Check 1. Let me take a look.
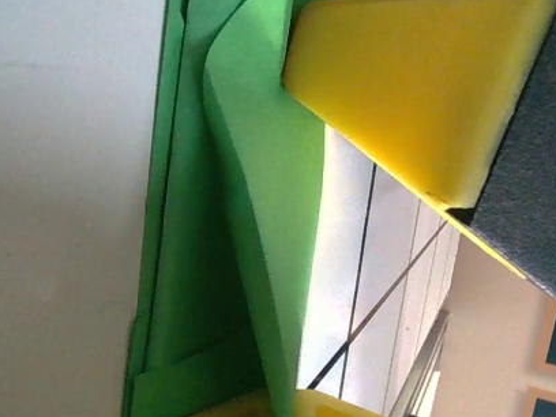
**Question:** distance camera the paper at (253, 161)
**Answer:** 85 millimeters

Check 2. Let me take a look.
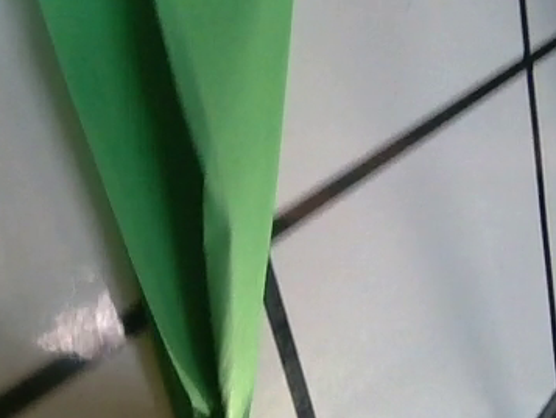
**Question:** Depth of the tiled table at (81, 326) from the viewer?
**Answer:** 75 millimeters

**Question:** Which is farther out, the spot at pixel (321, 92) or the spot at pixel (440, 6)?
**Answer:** the spot at pixel (440, 6)

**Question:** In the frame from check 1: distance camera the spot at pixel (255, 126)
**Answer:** 85 millimeters

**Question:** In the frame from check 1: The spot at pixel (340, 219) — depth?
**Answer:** 148 millimeters

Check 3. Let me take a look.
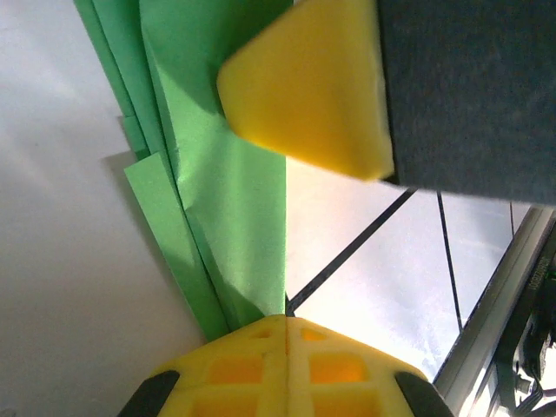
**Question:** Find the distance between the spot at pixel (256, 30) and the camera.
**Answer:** 82 millimeters

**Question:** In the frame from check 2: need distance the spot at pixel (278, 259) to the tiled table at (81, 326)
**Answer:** 35 millimeters

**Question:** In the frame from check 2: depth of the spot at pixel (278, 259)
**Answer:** 99 millimeters

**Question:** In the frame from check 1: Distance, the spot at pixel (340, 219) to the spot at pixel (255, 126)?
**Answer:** 68 millimeters

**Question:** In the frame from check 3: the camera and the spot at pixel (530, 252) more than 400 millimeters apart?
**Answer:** no

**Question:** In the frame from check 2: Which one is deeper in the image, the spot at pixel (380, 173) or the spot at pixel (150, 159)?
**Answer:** the spot at pixel (380, 173)

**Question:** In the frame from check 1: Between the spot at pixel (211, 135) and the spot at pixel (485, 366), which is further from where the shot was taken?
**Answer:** the spot at pixel (485, 366)

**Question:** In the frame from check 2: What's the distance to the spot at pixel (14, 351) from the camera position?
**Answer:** 68 millimeters

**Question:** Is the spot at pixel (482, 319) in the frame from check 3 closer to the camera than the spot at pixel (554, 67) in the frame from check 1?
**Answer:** no

